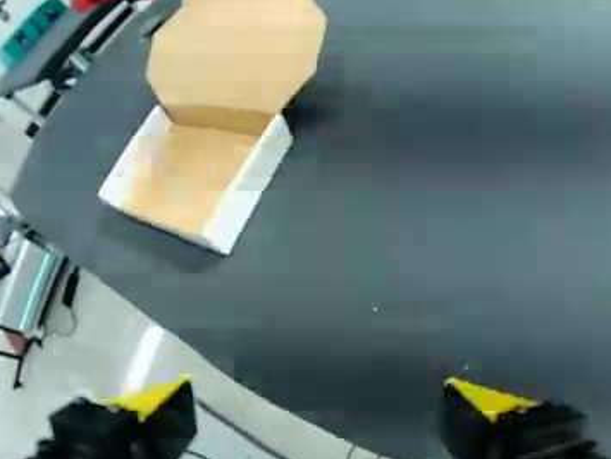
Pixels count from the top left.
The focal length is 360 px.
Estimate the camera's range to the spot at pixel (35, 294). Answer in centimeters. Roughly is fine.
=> 138 centimeters
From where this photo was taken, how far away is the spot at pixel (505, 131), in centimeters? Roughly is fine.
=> 31 centimeters
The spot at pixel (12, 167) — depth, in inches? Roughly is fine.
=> 84 inches
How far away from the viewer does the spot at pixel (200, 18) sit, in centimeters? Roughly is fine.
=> 38 centimeters
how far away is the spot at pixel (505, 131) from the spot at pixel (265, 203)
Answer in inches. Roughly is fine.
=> 10 inches
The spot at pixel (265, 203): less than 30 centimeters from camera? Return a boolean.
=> false
